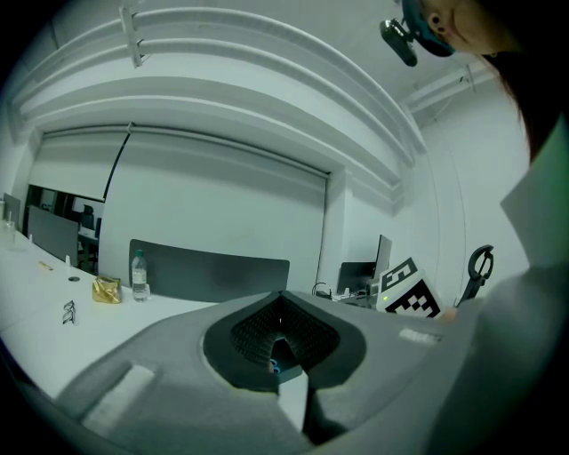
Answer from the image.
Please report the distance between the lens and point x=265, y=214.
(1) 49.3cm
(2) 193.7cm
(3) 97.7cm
3
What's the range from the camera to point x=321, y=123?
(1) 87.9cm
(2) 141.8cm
1
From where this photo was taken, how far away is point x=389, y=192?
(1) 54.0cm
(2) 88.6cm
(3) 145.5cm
3
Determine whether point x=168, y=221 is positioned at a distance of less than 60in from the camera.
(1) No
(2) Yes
2
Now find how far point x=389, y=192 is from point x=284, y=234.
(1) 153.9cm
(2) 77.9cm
1
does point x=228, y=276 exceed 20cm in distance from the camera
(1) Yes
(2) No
1
